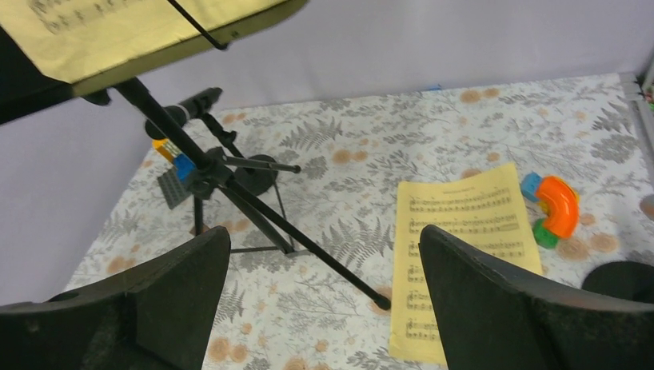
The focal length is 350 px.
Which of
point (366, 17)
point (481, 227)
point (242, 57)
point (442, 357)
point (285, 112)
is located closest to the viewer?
point (442, 357)

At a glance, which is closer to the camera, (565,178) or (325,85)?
(565,178)

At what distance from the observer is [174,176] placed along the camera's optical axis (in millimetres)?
869

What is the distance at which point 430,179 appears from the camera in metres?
0.63

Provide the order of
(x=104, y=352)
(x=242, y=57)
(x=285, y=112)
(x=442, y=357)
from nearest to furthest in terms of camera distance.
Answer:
1. (x=104, y=352)
2. (x=442, y=357)
3. (x=242, y=57)
4. (x=285, y=112)

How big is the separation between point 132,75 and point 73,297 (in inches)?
8.12

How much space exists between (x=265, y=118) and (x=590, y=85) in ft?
2.28

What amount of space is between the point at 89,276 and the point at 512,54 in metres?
1.02

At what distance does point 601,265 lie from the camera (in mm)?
462

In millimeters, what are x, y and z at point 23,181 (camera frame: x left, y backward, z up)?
(670, -753, 9)

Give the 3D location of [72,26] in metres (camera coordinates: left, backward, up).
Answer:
(0.171, -0.230, 0.106)

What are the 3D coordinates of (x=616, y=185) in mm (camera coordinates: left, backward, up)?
(-439, -521, 0)

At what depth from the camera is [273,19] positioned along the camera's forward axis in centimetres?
21.2

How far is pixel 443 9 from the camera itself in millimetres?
617

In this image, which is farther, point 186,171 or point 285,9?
point 186,171

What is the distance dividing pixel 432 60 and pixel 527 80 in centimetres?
19.1

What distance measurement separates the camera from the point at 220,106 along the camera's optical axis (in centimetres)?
97.8

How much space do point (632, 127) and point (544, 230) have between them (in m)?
0.26

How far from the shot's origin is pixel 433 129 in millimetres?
695

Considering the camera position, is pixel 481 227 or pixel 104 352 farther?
pixel 481 227

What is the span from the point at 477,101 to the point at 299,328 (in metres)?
0.55

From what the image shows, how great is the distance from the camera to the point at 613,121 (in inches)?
22.81

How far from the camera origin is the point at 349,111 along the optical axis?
80.5 centimetres
